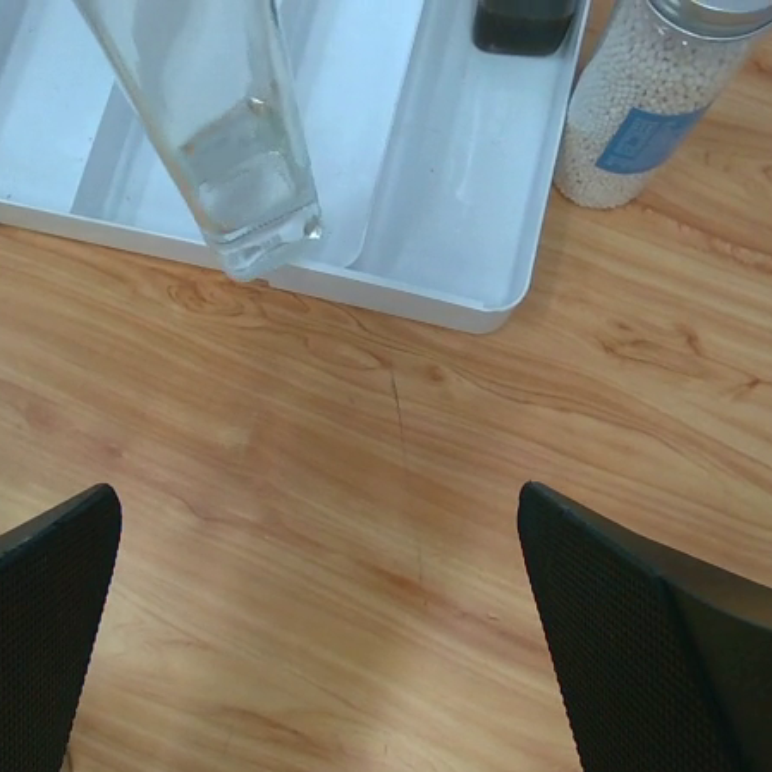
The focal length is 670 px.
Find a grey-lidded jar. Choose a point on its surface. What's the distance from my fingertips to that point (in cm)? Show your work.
Where the fingertips would meet: at (319, 500), depth ≈ 14.9 cm
Grey-lidded jar: at (666, 59), depth ≈ 26.2 cm
Forward = object depth - fingertip depth = 26.2 - 14.9 = 11.3 cm
Right of the fingertips ≈ 13.7 cm
Down from the fingertips ≈ -16.0 cm
Total distance = sqrt(forward^2 + right^2 + down^2) = sqrt(11.3^2 + 13.7^2 + (-16.0)^2) = 23.9 cm
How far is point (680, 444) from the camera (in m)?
0.353
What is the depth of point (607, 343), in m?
0.365
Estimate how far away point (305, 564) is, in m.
0.354
